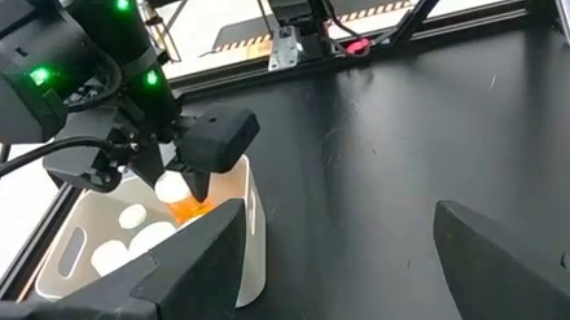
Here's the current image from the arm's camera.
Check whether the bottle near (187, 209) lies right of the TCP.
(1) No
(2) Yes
1
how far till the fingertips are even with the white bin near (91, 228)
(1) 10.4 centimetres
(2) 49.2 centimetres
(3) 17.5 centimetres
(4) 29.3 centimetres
4
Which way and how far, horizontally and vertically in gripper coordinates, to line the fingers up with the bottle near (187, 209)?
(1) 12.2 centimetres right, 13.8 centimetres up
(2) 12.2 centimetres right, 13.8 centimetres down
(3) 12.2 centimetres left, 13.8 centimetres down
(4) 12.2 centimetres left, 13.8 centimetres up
3
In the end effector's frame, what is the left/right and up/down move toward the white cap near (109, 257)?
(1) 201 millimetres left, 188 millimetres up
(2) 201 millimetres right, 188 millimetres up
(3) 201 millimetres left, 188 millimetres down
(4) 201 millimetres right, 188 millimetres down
3
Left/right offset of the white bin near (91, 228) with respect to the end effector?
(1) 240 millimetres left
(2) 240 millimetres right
1
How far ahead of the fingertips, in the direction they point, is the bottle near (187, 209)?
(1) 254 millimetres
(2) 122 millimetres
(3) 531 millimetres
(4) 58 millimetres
1
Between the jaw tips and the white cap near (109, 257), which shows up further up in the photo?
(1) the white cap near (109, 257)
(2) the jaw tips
2
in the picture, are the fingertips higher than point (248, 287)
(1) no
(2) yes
2
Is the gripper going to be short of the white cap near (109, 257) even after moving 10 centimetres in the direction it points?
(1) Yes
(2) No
1
